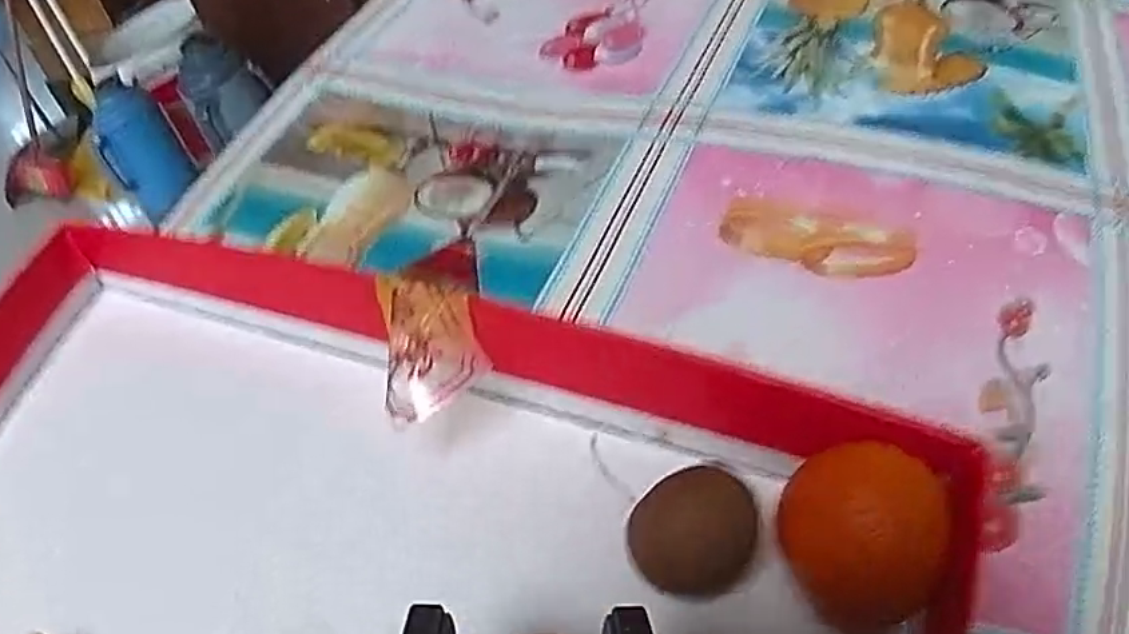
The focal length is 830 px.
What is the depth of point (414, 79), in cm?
29.0
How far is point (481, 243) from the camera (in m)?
0.237
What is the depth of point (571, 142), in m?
0.255
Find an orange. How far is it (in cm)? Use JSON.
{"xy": [866, 517], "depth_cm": 12.9}
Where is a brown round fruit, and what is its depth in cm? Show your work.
Pixel: (695, 529)
Opposite edges: (627, 531), (758, 531)
Size in pixels = 758 - 627 = 131 px
Physical size ~ 2.4 cm
Distance from the camera = focal length * physical size / size in pixels = 830 * 2.4 / 131 = 15.2 cm
